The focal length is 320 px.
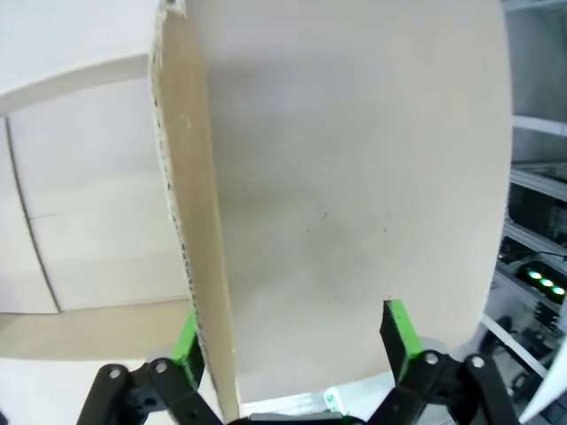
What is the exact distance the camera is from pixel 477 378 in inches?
3.13

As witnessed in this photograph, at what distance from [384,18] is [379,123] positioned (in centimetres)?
11.4

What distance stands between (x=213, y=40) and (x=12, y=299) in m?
0.410

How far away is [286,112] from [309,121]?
0.078ft

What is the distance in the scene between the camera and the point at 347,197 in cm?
32.6

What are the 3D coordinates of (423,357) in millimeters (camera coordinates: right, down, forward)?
(49, 46, 95)

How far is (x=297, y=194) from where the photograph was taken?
32.0 cm

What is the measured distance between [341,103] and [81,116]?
0.265 meters

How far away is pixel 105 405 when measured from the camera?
0.250ft

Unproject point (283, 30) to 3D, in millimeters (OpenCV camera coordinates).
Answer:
(5, -183, 272)

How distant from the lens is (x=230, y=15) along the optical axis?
0.862ft

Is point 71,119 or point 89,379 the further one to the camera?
point 89,379

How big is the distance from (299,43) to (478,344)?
6.743ft

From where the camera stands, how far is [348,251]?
344mm

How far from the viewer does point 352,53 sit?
28.2 centimetres

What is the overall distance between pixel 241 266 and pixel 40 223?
246 millimetres

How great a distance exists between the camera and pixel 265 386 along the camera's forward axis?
0.402 m

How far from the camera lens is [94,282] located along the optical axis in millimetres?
335

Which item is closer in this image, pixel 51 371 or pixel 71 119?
pixel 71 119

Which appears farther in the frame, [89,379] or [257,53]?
[89,379]

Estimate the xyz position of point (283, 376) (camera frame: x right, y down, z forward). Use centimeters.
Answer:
(0.6, 20.5, 39.8)
